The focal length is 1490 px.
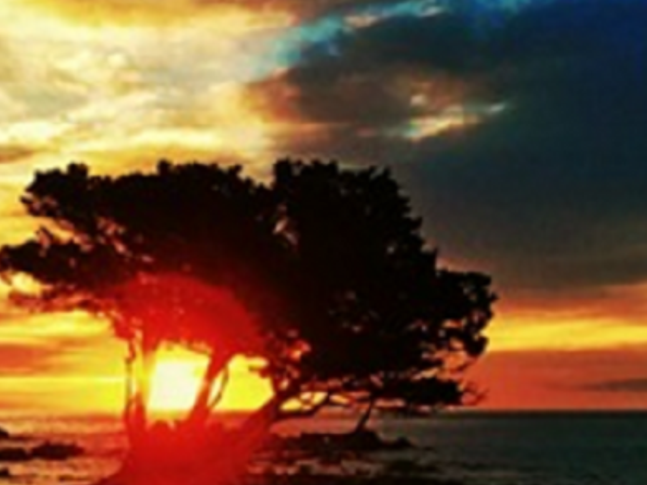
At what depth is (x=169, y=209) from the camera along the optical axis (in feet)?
146

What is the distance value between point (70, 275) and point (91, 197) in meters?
2.48

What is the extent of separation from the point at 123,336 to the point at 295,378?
5.69 meters

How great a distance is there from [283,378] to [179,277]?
478 cm

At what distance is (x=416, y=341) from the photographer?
46224mm

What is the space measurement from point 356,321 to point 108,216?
824 centimetres

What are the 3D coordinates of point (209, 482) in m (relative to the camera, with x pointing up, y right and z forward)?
(-6.93, -3.29, 42.94)

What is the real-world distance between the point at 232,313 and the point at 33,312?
6.71 meters

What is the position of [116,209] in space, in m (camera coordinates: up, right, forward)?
(1.00, -6.27, 45.03)

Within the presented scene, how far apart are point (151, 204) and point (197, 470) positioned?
8359mm

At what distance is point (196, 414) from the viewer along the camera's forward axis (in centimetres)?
4740

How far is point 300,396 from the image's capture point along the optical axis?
47411 millimetres

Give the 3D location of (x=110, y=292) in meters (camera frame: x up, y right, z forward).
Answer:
(-1.52, -6.54, 45.47)

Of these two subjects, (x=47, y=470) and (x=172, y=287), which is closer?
(x=172, y=287)

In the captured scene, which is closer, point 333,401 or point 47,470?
point 333,401

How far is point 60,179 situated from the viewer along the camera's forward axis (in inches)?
1819

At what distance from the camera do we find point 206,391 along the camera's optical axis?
46959 millimetres

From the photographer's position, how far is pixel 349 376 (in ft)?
152

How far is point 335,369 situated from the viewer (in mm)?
45517

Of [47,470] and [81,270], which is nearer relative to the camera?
[81,270]

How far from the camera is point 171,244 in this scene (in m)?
44.6
